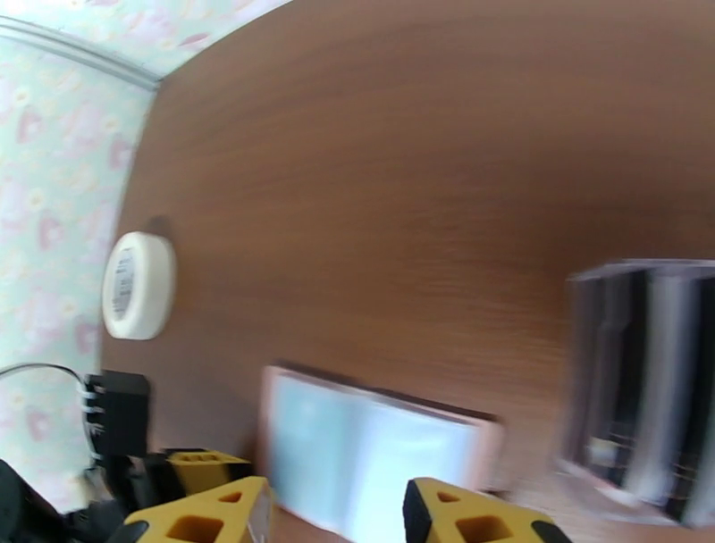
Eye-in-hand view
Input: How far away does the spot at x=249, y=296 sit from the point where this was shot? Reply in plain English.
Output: The range from the camera to the spot at x=249, y=296 is 0.285m.
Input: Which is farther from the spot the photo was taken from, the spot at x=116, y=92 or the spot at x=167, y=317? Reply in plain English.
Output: Between the spot at x=167, y=317 and the spot at x=116, y=92, the one that lies farther from the camera is the spot at x=116, y=92.
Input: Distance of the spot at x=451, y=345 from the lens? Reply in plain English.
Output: The depth of the spot at x=451, y=345 is 0.199m.
